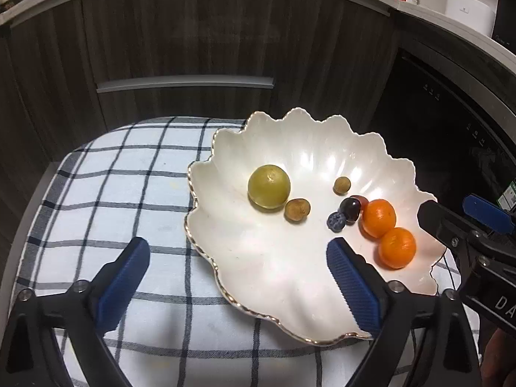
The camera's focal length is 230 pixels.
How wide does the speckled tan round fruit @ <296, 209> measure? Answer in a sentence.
The span of the speckled tan round fruit @ <296, 209> from edge to edge is 0.028 m.
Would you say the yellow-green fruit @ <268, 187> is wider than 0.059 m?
No
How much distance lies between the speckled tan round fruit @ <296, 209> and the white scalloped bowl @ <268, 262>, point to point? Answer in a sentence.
The Euclidean distance from the speckled tan round fruit @ <296, 209> to the white scalloped bowl @ <268, 262> measures 0.064 m.
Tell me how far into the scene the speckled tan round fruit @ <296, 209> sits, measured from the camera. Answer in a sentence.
Measured from the camera, the speckled tan round fruit @ <296, 209> is 0.233 m away.
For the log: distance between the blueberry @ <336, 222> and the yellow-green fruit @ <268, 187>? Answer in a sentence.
The distance from the blueberry @ <336, 222> to the yellow-green fruit @ <268, 187> is 0.087 m.
